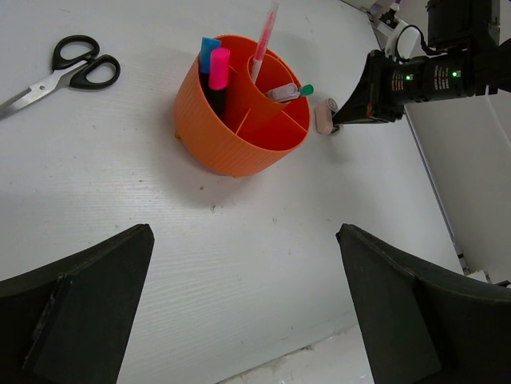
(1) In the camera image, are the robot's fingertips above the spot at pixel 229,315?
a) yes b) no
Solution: a) yes
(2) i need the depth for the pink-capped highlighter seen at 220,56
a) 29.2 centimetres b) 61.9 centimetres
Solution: a) 29.2 centimetres
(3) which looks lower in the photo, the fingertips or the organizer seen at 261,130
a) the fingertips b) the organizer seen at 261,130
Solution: a) the fingertips
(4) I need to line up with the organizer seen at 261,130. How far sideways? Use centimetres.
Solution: right 1.1 centimetres
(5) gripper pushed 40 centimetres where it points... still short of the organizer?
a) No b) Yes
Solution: a) No
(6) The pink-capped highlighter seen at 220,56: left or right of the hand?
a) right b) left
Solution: b) left
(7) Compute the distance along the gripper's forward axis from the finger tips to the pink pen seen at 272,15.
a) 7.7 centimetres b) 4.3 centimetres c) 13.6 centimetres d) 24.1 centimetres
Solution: d) 24.1 centimetres
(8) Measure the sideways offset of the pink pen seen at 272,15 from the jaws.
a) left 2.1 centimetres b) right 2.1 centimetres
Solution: b) right 2.1 centimetres
